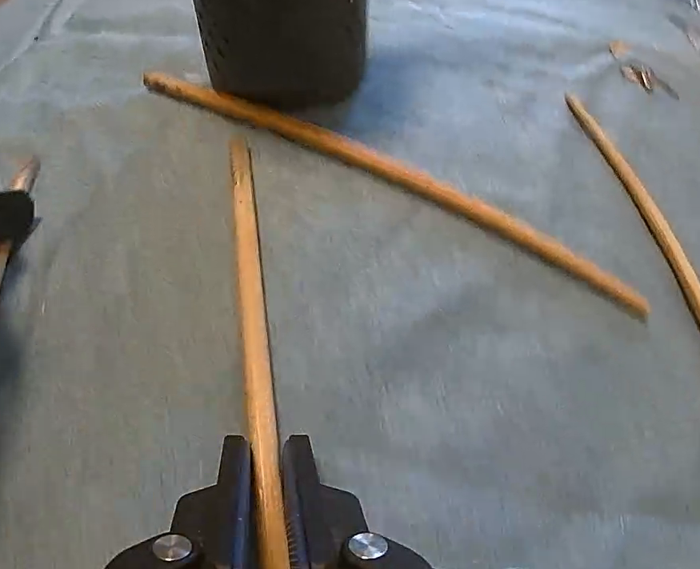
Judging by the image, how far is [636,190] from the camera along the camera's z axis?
178 millimetres

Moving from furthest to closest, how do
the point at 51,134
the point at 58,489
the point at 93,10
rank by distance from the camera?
the point at 93,10, the point at 51,134, the point at 58,489

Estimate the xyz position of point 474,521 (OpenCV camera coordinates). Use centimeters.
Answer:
(3.4, 6.0, 11.4)

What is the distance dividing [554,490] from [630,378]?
4.7cm

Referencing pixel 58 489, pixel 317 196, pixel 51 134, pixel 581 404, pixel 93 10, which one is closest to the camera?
pixel 58 489

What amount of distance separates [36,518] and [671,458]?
191 millimetres

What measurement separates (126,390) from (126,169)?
3.81 inches

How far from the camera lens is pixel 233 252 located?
15.8 cm

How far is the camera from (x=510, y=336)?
0.473 feet

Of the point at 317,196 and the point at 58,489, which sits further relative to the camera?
the point at 317,196

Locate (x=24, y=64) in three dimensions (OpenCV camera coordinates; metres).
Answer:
(-0.198, -0.148, 0.240)

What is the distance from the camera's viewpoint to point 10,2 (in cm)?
31.6

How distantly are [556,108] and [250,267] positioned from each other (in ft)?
0.54

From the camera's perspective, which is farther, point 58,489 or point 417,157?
point 417,157

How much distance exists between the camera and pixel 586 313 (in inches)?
5.91

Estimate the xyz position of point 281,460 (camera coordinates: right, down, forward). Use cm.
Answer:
(-1.7, 4.5, 11.9)

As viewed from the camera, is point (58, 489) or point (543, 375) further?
point (543, 375)

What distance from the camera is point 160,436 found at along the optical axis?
0.12 metres

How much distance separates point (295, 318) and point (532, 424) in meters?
0.08

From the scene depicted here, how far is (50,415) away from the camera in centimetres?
12.3

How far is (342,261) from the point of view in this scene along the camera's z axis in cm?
15.7

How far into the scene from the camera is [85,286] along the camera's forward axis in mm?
149

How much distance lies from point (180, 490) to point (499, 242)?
0.13 m
